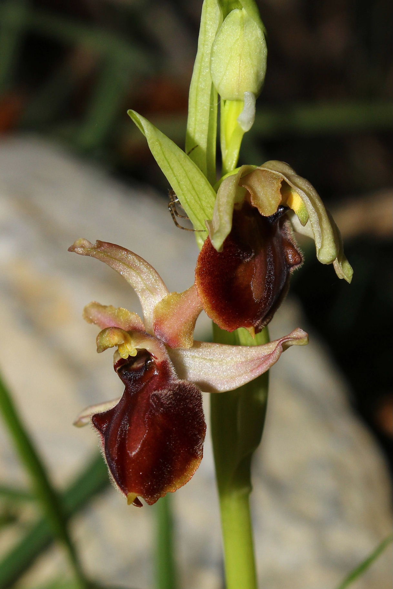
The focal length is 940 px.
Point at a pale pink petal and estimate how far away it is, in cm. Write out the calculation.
Location: (230, 362)
Edge pixels: (176, 372), (307, 342)
Size in the image = √((307 − 176)² + (372 − 342)²) = 134 px
True size ≈ 1.2 cm
Distance from the camera = focal length × true size / size in the image = 940 × 1.2 / 134 = 8.4 cm
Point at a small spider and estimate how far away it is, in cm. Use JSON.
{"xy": [176, 212], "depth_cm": 8.8}
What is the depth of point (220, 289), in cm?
7.8
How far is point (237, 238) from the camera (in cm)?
8.0
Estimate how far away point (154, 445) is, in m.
0.079
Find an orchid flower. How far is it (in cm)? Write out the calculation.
Location: (161, 378)
Edge pixels: (144, 260), (163, 496)
Size in the image = √((163 − 144)² + (496 − 260)²) = 237 px
True size ≈ 2.0 cm
Distance from the camera = focal length × true size / size in the image = 940 × 2.0 / 237 = 7.9 cm
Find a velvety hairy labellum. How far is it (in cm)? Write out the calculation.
Location: (152, 430)
Edge pixels: (151, 354), (151, 504)
Size in the image = 504 − 354 = 150 px
True size ≈ 1.3 cm
Distance from the camera = focal length × true size / size in the image = 940 × 1.3 / 150 = 8.1 cm
